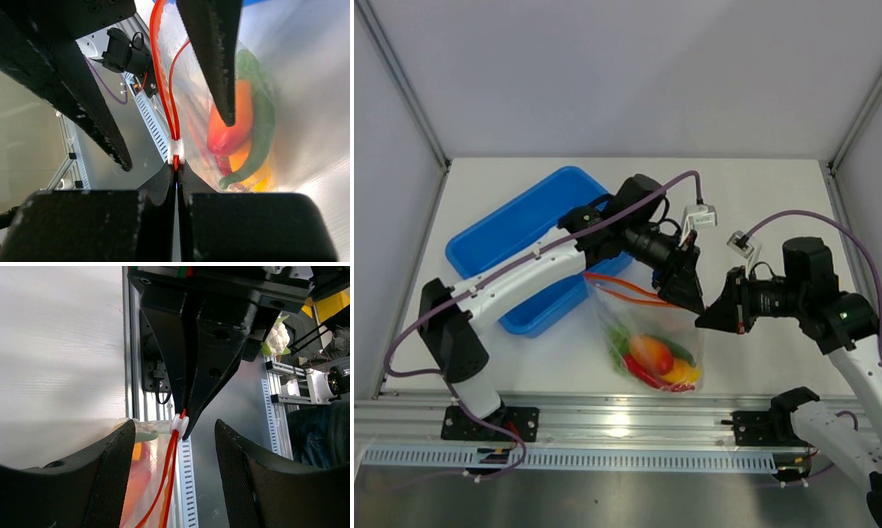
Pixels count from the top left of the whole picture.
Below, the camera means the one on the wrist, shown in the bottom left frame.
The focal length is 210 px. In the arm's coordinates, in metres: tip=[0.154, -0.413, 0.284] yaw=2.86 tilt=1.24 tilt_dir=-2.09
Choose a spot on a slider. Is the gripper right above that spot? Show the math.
Slider: pixel (180, 423)
Spot straight below the gripper: (85, 446)
Gap right in the image ≈ 0.008 m
Gap up in the image ≈ 0.002 m
Image right, in the arm's axes = (cos(yaw), sin(yaw)) = (cos(2.86), sin(2.86)) = (-0.961, 0.278)
Image up, in the arm's axes = (-sin(yaw), cos(yaw)) = (-0.278, -0.961)
Move = gap right × image right + gap up × image up = 0.008 × (-0.961, 0.278) + 0.002 × (-0.278, -0.961) = (-0.008, 0.000) m
Goal = tip + move = (0.154, -0.413) + (-0.008, 0.000) = (0.146, -0.413) m
Length of the move = √((-0.008)² + 0.000²) = 0.008 m
Lined up (within 0.02 m)? 0.008 < 0.02, so yes
